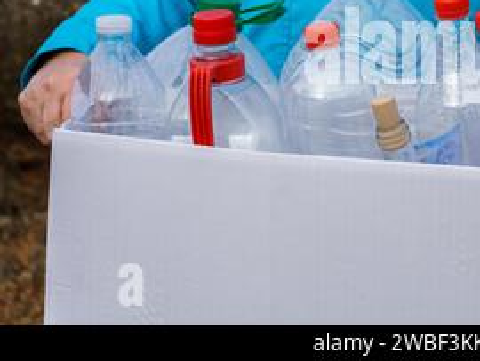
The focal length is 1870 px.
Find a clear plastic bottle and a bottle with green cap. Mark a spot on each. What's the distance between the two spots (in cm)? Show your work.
Clear plastic bottle: at (463, 96), depth ≈ 167.3 cm
Bottle with green cap: at (184, 47), depth ≈ 184.9 cm
Offset in the image plane ≈ 27.4 cm
Depth offset = 184.9 - 167.3 = 17.6 cm
Straight-line distance = √(offset in the image plane² + depth offset²) = √(27.4² + 17.6²) = 32.6 cm
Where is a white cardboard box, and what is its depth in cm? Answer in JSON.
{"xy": [383, 237], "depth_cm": 155.4}
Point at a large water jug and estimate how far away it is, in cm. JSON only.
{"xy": [372, 27], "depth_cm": 176.2}
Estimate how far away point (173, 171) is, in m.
1.58
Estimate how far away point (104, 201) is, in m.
1.62
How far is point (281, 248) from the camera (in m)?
1.57
